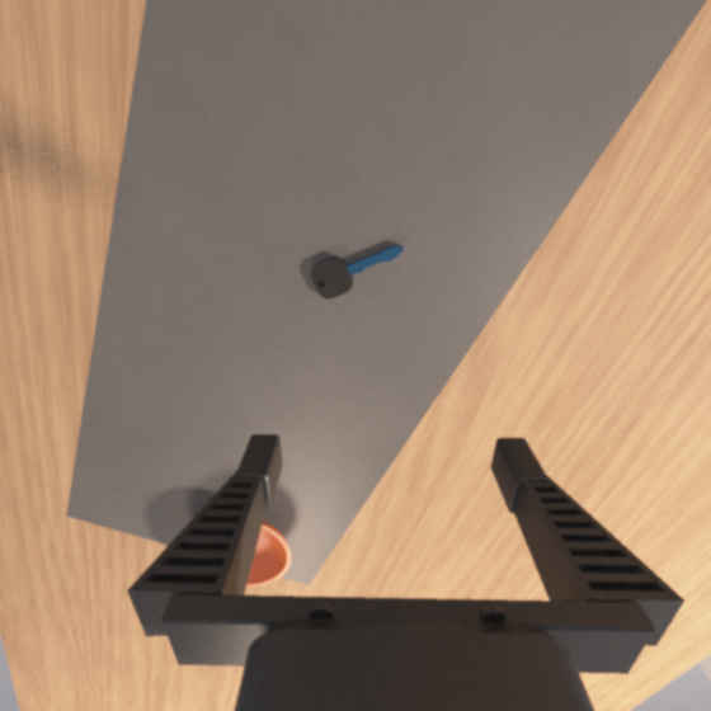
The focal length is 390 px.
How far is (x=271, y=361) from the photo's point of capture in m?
0.237

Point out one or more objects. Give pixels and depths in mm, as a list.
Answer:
- key (343, 272): 206 mm

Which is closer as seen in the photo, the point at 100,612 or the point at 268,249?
the point at 268,249

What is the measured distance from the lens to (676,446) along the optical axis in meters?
0.264

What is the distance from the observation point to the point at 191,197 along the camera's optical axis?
193 mm

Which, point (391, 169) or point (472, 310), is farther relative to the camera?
point (472, 310)

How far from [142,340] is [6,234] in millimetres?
83

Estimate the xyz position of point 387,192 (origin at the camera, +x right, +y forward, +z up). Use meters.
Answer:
(0.016, 0.191, 0.081)

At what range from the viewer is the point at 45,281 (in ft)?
0.705

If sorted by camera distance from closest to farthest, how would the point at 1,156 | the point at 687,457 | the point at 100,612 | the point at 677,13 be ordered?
the point at 677,13 → the point at 1,156 → the point at 687,457 → the point at 100,612

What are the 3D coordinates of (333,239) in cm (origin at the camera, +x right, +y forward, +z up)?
(-1.2, 20.2, 6.1)

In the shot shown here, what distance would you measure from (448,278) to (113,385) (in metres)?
0.217

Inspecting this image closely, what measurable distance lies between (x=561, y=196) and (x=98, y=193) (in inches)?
9.07

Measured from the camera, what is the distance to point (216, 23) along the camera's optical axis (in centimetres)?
16.1

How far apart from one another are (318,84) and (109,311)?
16.5 centimetres

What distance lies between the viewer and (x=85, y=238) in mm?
203

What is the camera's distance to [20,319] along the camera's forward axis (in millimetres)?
226

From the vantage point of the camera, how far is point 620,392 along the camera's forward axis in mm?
244
